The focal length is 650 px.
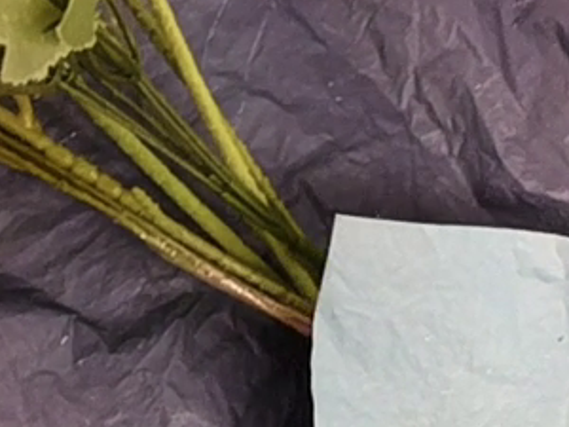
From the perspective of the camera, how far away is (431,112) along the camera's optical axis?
0.304 metres

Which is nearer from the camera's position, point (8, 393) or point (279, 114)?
point (8, 393)

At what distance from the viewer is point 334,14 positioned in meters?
0.295

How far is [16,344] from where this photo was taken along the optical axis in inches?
7.27

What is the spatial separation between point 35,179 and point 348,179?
129 mm

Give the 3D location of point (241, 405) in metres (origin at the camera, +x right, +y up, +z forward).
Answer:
(-0.015, -0.067, 0.220)

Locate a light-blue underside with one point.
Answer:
(532, 386)

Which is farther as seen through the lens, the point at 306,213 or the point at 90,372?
the point at 306,213

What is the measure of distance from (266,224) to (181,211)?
0.034 meters

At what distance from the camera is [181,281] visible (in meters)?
0.225

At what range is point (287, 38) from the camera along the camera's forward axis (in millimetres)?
279

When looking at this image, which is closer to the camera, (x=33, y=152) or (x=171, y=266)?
(x=33, y=152)

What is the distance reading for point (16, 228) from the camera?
0.201m

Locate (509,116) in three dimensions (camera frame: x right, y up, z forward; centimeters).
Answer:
(10.8, 4.6, 29.4)

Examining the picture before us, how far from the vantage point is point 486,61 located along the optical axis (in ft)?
0.974

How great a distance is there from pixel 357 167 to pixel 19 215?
0.464 feet

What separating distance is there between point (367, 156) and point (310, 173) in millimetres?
32

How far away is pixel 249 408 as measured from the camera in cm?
22.2
